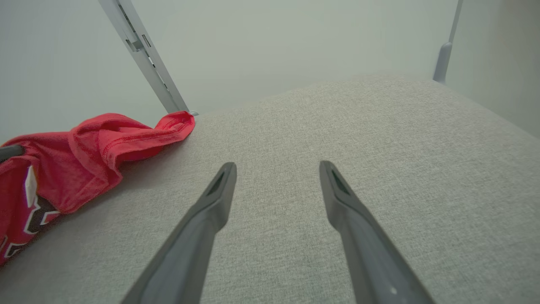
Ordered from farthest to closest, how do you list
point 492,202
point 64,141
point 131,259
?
1. point 64,141
2. point 131,259
3. point 492,202

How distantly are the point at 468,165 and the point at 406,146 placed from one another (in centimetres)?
5.7

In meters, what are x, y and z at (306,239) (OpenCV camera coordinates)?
(0.031, 0.075, 0.174)

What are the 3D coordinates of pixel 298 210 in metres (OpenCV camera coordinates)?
(0.027, 0.056, 0.195)

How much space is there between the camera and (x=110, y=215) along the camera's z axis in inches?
9.36

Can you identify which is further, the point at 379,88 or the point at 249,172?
the point at 379,88

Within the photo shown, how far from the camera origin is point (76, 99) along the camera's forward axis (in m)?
0.66

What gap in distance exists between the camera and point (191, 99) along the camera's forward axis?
719 millimetres

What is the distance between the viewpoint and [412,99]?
11.67 inches

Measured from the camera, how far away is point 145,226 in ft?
0.71

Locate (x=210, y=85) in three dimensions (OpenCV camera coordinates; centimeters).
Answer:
(-19.9, -22.2, 69.9)

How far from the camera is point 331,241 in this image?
169 mm

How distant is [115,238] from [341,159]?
25.7cm

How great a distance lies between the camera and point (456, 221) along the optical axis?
16.1 centimetres

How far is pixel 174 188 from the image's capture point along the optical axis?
0.25 metres

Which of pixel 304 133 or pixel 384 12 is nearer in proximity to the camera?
pixel 304 133

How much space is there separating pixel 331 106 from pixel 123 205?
0.31 m

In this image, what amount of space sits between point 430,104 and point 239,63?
54.4cm

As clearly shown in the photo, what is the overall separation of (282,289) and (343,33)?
726 millimetres

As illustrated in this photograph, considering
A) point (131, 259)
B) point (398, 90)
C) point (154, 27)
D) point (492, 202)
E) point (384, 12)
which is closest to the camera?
point (492, 202)

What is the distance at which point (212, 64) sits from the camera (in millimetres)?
657

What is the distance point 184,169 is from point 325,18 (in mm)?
615

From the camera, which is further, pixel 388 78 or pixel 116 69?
pixel 116 69
